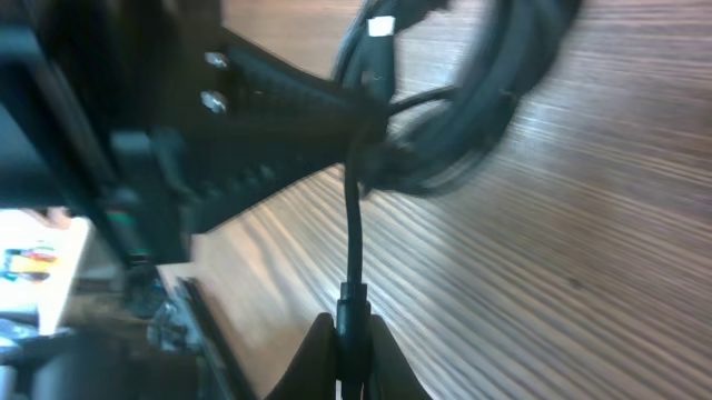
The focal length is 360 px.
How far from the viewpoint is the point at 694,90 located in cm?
15.4

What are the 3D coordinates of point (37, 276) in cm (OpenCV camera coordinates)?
(-166.2, 40.7, 188.3)

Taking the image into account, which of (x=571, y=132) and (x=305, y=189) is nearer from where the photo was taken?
(x=571, y=132)

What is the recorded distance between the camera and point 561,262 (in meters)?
0.18

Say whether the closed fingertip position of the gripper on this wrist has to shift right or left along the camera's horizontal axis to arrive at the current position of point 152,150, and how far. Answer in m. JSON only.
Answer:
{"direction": "left", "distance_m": 0.052}

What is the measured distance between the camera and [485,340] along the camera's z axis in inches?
7.69

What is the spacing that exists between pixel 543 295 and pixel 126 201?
185 millimetres

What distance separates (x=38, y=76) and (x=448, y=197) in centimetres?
20.0

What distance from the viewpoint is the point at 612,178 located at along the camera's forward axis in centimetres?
16.9

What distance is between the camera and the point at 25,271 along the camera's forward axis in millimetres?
1827

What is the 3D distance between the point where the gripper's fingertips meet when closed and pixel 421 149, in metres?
0.06

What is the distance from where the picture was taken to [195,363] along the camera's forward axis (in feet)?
1.11

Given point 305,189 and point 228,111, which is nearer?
point 228,111

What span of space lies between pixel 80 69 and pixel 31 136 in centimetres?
2.0

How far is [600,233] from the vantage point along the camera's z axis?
16.8 centimetres

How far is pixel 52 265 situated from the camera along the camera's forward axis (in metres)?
1.83

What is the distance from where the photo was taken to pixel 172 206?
0.11 metres

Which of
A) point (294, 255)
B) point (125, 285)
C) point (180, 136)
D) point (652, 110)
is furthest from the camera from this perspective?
point (125, 285)

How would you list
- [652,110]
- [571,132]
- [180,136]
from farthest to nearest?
[571,132] → [652,110] → [180,136]

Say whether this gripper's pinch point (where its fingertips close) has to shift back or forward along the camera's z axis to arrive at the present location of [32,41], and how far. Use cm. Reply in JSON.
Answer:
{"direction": "back", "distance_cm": 2.2}

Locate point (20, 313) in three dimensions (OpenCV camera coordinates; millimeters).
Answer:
(-1908, 661, 2056)

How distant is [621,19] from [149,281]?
2.59 metres

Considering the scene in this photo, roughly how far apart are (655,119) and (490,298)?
0.12m

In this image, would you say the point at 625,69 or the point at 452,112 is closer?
the point at 452,112

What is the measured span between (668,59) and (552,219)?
0.09 metres

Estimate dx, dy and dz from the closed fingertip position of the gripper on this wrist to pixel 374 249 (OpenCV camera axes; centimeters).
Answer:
(1.6, 0.2, 16.9)

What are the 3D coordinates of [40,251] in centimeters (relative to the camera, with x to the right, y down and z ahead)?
(-161.9, 27.4, 185.4)
